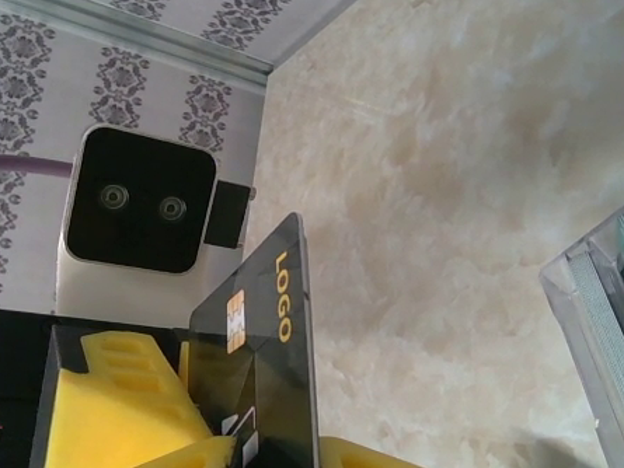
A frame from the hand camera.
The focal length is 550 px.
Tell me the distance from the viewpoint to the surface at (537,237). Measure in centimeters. approximately 35.0 cm
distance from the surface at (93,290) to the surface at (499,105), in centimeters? approximately 32.6 cm
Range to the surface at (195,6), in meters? approximately 0.750 m
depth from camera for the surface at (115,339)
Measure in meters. approximately 0.137 m
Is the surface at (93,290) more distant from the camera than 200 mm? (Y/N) N
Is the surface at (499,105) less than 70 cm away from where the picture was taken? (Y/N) Y
